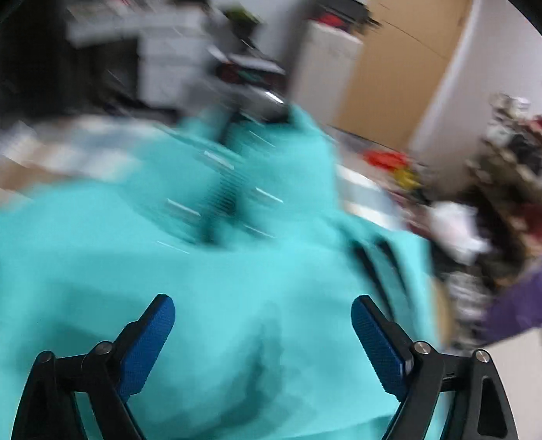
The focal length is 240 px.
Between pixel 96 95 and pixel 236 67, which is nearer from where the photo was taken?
pixel 236 67

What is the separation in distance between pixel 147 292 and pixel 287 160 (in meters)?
0.137

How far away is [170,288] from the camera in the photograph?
14.2 centimetres

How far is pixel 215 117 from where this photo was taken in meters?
0.233

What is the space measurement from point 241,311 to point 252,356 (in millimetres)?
31

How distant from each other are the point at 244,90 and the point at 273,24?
2.328ft

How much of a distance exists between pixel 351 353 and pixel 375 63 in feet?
5.448

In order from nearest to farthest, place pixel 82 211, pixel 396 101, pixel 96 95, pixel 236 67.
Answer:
pixel 82 211
pixel 236 67
pixel 96 95
pixel 396 101

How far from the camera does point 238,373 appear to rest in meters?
0.119

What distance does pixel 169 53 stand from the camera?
0.870m

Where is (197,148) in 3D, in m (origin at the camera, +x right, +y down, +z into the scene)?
(-0.053, -0.052, 0.162)

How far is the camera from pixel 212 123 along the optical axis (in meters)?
0.224

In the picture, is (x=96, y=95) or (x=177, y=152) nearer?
(x=177, y=152)

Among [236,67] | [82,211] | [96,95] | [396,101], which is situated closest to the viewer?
[82,211]

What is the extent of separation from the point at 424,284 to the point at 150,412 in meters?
0.239

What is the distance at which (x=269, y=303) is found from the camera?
0.156 meters

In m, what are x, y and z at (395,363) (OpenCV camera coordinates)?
(0.046, 0.051, 0.067)

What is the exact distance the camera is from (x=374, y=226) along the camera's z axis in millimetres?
234

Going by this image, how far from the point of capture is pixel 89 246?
136 mm

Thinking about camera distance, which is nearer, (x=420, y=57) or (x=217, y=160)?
(x=217, y=160)

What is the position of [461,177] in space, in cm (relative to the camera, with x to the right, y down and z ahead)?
(115.2, -26.8, 108.9)

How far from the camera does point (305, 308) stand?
0.526 ft

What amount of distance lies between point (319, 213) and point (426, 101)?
180.1 centimetres
